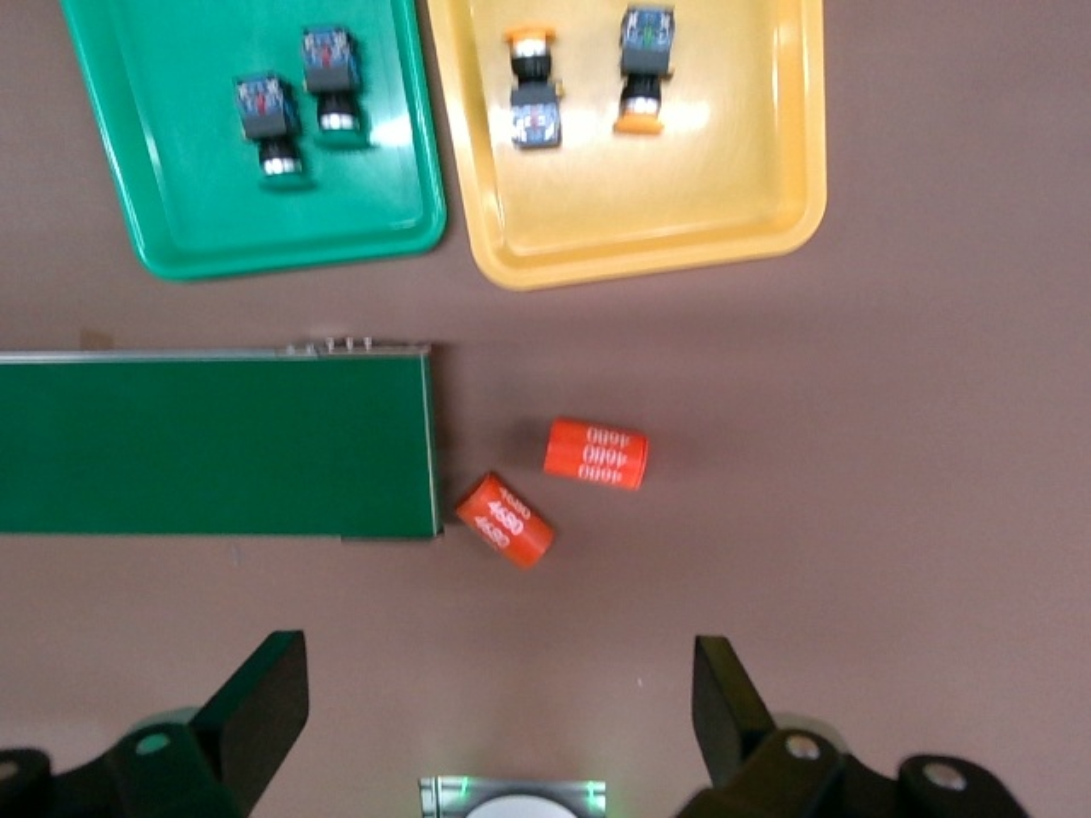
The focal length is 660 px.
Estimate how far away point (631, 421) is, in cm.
57.0
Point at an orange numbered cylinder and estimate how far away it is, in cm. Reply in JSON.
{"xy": [490, 510], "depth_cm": 56.5}
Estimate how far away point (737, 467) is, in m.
0.577
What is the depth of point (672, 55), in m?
0.481
